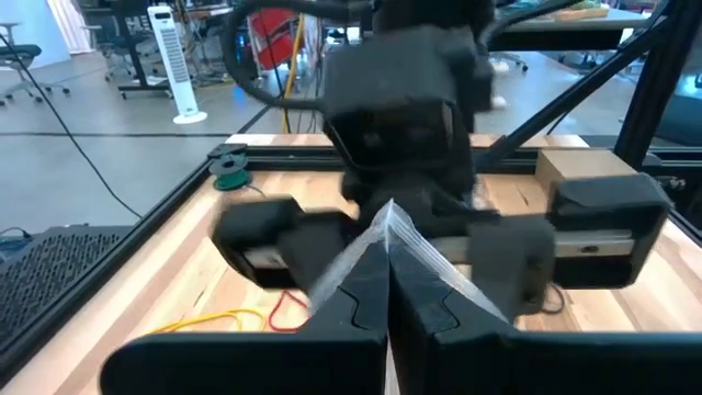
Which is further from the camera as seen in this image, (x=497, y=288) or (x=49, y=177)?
(x=49, y=177)

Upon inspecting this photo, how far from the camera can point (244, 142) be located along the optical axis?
2.591ft

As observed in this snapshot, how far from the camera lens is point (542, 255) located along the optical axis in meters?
0.137

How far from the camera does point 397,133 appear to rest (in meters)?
0.153

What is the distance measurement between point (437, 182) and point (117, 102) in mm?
4714

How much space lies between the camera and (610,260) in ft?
0.500

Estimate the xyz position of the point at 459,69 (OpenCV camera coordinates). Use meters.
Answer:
(0.043, -0.054, 0.145)

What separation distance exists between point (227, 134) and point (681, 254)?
2.985 m

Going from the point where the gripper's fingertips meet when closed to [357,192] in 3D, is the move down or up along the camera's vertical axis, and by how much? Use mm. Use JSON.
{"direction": "up", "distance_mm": 23}

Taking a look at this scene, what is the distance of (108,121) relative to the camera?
339.9 centimetres

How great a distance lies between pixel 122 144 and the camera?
2862 millimetres

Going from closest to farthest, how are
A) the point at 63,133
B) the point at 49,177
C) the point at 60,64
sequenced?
the point at 49,177, the point at 63,133, the point at 60,64

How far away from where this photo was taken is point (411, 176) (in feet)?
0.561

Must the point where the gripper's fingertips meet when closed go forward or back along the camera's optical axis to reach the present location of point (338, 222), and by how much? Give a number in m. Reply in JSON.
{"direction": "forward", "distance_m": 0.049}

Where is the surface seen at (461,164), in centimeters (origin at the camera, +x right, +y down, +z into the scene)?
(5.1, -1.7, 16.8)

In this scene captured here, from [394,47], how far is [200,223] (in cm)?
47.5

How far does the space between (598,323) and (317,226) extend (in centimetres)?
34.6

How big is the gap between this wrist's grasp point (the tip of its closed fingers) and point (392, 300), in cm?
2.6

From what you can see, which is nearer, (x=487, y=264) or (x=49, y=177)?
(x=487, y=264)

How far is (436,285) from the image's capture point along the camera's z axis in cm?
7.6

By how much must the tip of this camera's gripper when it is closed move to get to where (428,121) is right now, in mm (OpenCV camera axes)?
(20, -52, 36)

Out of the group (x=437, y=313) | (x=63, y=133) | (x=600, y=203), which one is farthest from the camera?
(x=63, y=133)

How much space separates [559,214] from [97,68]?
641.4 centimetres

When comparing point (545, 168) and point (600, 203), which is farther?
point (545, 168)

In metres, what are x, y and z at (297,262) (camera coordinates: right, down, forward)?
(-0.026, 0.028, 0.163)

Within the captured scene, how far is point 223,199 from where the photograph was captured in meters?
0.597

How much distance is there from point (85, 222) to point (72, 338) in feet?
6.326
